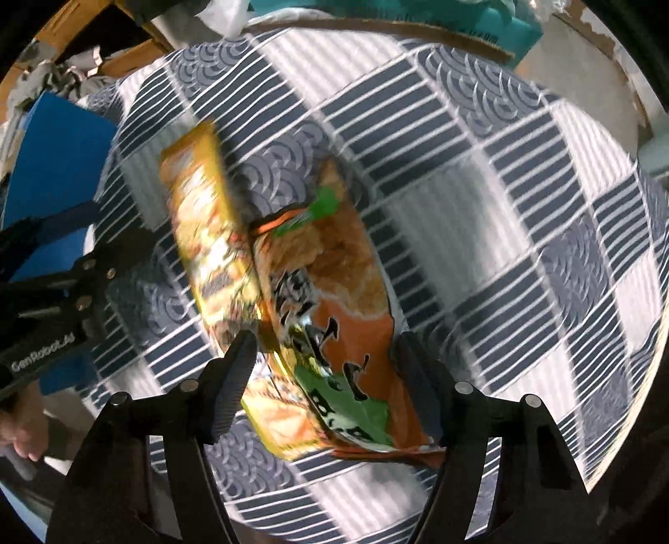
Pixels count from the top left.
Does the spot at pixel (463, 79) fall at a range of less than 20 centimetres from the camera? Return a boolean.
True
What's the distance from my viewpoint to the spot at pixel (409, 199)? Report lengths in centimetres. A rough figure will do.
The depth is 14 centimetres.
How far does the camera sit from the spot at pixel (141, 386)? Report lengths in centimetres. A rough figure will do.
17 centimetres.
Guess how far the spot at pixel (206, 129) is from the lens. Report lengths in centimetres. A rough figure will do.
Depth: 13 centimetres.
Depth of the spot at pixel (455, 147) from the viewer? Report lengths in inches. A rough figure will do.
Roughly 5 inches from the viewpoint.
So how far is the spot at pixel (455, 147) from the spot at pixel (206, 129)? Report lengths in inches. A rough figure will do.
Somewhere around 6 inches.
